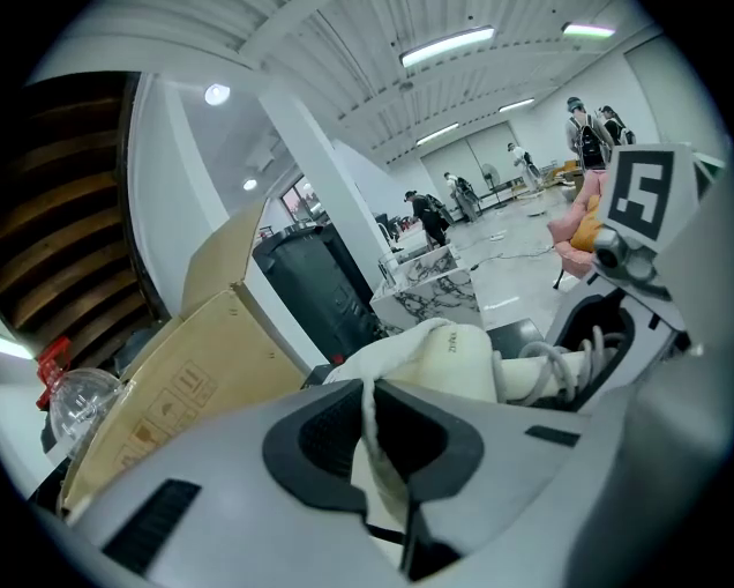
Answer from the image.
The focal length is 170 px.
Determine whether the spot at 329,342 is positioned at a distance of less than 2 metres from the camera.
yes
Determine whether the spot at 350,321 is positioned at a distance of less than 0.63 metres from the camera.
no
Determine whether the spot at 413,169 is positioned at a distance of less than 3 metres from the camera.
no
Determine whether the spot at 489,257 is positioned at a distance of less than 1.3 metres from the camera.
no
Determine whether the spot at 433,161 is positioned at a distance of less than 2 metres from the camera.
no
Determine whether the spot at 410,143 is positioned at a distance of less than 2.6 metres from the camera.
no
